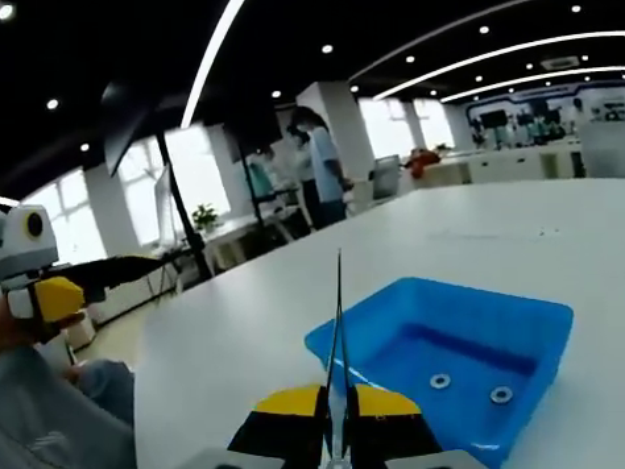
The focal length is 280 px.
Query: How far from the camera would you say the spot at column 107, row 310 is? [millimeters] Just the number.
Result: 3424
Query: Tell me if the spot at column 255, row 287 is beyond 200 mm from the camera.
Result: Yep.
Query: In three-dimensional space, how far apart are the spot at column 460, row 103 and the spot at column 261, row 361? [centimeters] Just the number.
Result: 641.5
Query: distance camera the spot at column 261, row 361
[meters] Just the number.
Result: 0.283
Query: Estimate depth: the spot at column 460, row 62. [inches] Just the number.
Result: 146.6
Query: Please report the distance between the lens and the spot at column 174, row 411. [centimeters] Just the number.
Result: 22.1
